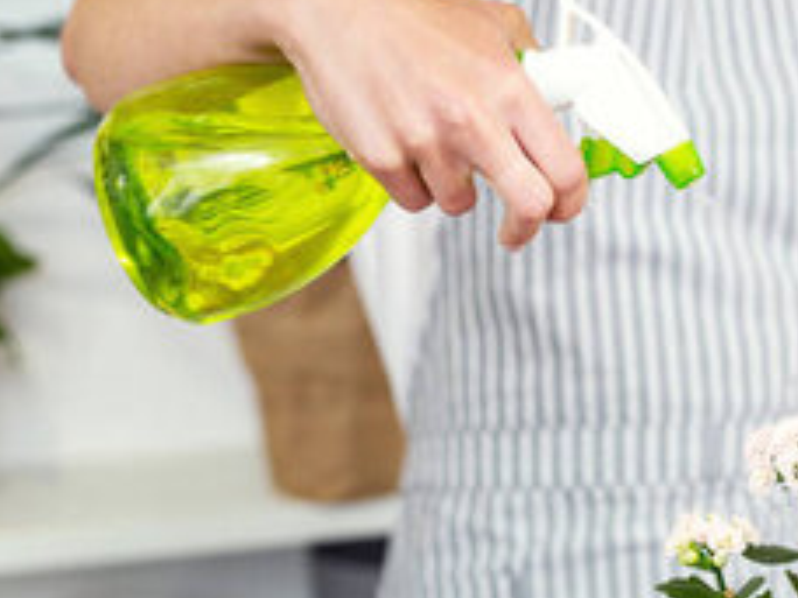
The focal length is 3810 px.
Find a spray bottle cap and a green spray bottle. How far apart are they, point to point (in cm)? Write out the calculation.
Spray bottle cap: pixel (610, 96), depth ~ 145.8 cm
Green spray bottle: pixel (302, 194), depth ~ 158.6 cm
Difference in the image plane ~ 12.4 cm
Depth difference = 158.6 - 145.8 = 12.8 cm
Straight-line distance = sqrt(difference in the image plane**2 + depth difference**2) = sqrt(12.4**2 + 12.8**2) = 17.8 cm
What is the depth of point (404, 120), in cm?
147.6
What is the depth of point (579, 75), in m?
1.463
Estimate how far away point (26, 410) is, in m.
2.704
